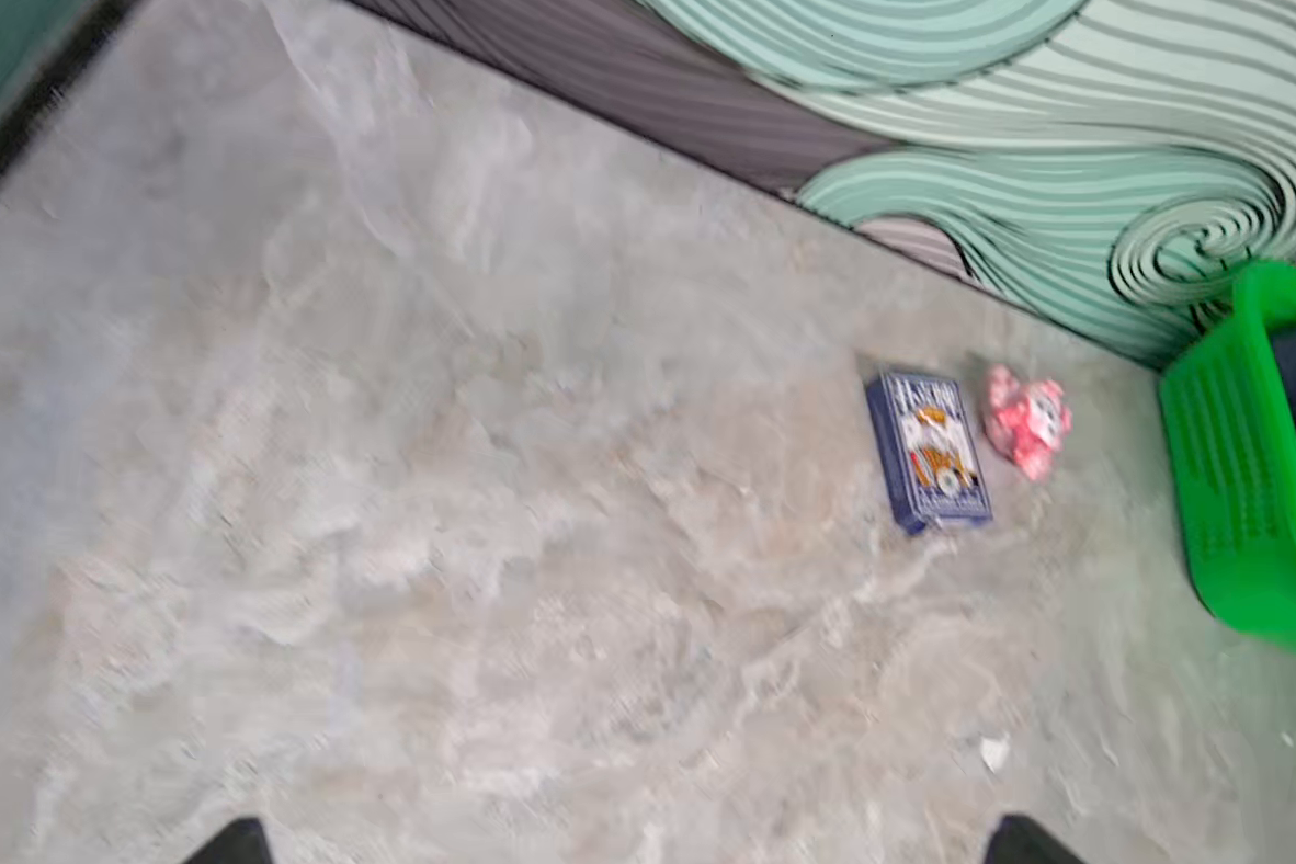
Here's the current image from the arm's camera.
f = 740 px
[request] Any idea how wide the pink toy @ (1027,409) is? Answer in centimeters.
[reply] 5.1 centimeters
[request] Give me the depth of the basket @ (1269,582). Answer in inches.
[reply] 18.0 inches
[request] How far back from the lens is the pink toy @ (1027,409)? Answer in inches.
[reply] 18.2 inches
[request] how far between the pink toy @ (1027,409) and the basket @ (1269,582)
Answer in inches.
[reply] 7.0 inches
